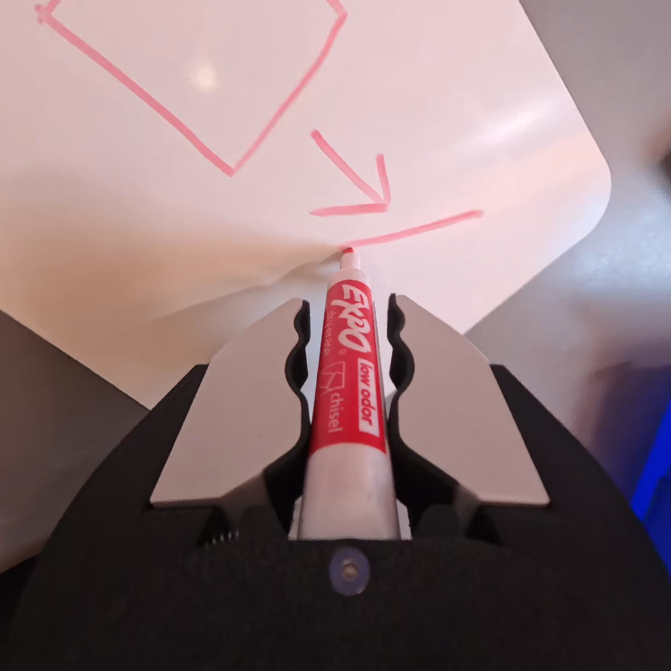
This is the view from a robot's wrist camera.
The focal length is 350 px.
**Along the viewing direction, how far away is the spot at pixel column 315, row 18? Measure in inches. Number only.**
4.7

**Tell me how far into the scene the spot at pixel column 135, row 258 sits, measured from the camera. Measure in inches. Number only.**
6.0

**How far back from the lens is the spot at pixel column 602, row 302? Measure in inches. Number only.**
6.7

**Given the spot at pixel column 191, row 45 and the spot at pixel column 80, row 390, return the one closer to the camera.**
spot at pixel column 191, row 45

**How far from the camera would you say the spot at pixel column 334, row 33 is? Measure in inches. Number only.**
4.8

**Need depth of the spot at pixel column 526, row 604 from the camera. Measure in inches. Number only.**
1.8

